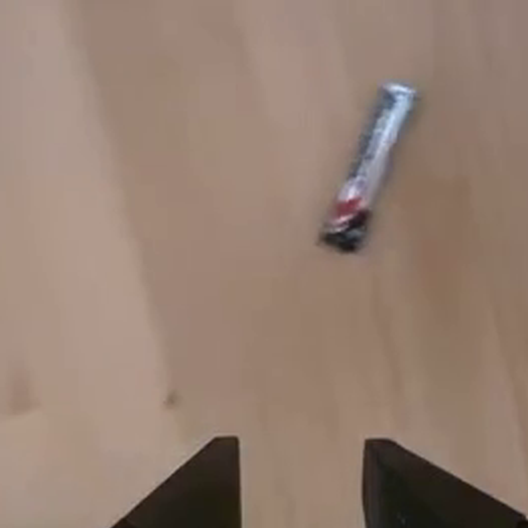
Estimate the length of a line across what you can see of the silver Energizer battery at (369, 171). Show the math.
True size ~ 4.4 cm
Endpoints: (337, 248), (405, 87)
Apparent size = sqrt((405 - 337)**2 + (248 - 87)**2) = 175 px
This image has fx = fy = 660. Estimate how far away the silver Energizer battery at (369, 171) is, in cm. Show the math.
Depth = focal length * true size / apparent size = 660 * 4.4 / 175 = 16.6 cm
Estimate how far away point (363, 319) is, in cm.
18.2
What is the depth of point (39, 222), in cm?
19.9
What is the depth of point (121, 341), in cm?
20.0
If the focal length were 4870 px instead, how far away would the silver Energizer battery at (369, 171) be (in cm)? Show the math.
Depth = focal length * true size / apparent size = 4870 * 4.4 / 175 = 122.4 cm
